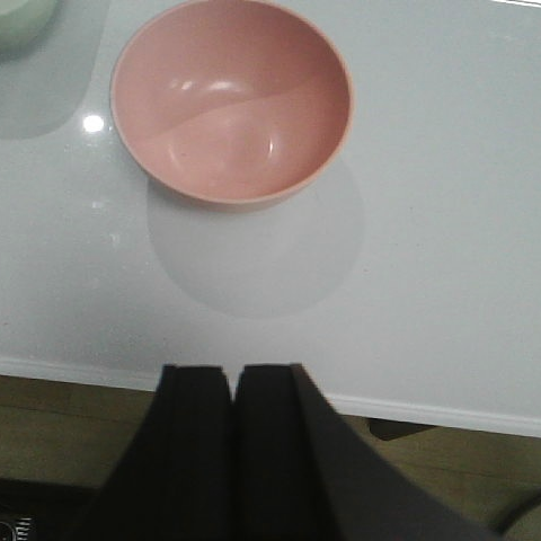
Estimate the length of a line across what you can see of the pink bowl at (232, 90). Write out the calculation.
True size ≈ 13.1 cm
Edge pixels: (112, 102), (351, 102)
Size in the image = 351 − 112 = 239 px
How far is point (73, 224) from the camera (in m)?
0.339
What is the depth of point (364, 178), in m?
0.358
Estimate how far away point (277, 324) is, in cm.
32.3
